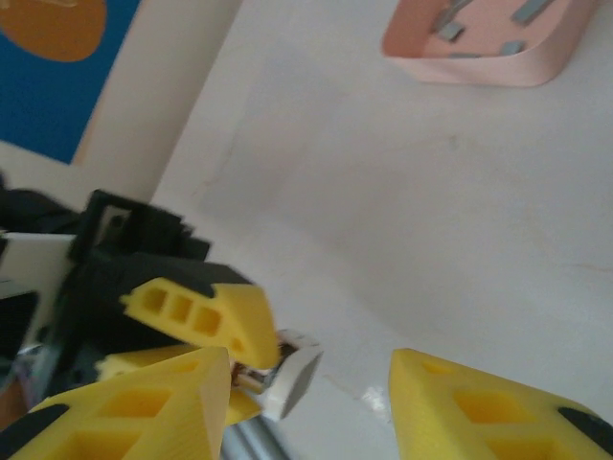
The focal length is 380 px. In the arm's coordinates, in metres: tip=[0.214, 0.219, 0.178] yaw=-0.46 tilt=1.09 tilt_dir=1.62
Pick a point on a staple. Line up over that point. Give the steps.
Staple: pixel (524, 19)
Spot straight below the gripper: (518, 383)
Offset right in the picture ≈ 0.055 m
Offset up in the picture ≈ 0.232 m
Picture right, in the arm's axes = (cos(yaw), sin(yaw)) = (cos(-0.46), sin(-0.46)) = (0.896, -0.444)
Picture up, in the arm's axes = (-sin(yaw), cos(yaw)) = (0.444, 0.896)
Move = offset right * picture right + offset up * picture up = 0.055 * (0.896, -0.444) + 0.232 * (0.444, 0.896) = (0.152, 0.183) m
Target = tip + move = (0.214, 0.219) + (0.152, 0.183) = (0.366, 0.402) m
Distance to move = sqrt(0.152^2 + 0.183^2) = 0.238 m
Lined up before moving (within 0.02 m)? 0.238 >= 0.02, so no
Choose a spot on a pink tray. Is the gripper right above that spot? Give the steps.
Pink tray: pixel (552, 35)
Spot straight below the gripper: (518, 383)
Offset right in the picture ≈ 0.065 m
Offset up in the picture ≈ 0.176 m
Picture right, in the arm's axes = (cos(yaw), sin(yaw)) = (cos(-0.46), sin(-0.46)) = (0.896, -0.444)
Picture up, in the arm's axes = (-sin(yaw), cos(yaw)) = (0.444, 0.896)
Move = offset right * picture right + offset up * picture up = 0.065 * (0.896, -0.444) + 0.176 * (0.444, 0.896) = (0.136, 0.129) m
Target = tip + move = (0.214, 0.219) + (0.136, 0.129) = (0.350, 0.348) m
Distance to move = sqrt(0.136^2 + 0.129^2) = 0.187 m
Lined up (within 0.02 m)? 0.187 >= 0.02, so no
